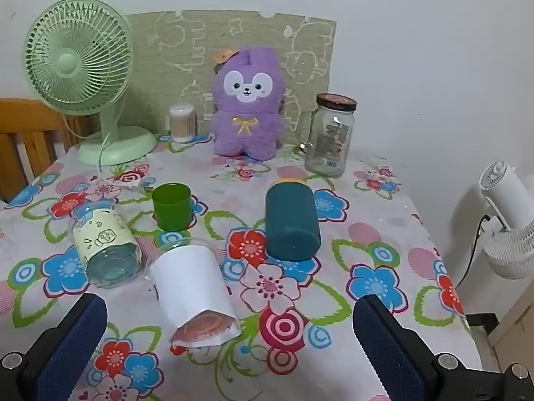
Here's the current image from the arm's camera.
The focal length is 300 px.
Cropping in from just one edge, from which edge, top or bottom, would the dark teal cup survive longer than the white paper sleeve at pixel (194,294)? Bottom
If pixels are streamed from the bottom row upward, does the white paper sleeve at pixel (194,294) arrive after the dark teal cup? No
Suppose the picture is reflected across a vertical line. Would the yellow cartoon sleeve at pixel (105,247) then sit to the left or right of the dark teal cup? Right
Two claims: the yellow cartoon sleeve at pixel (105,247) is to the left of the dark teal cup, or the yellow cartoon sleeve at pixel (105,247) is to the right of the dark teal cup, from the camera's view. Which direction appears in the true claim: right or left? Left
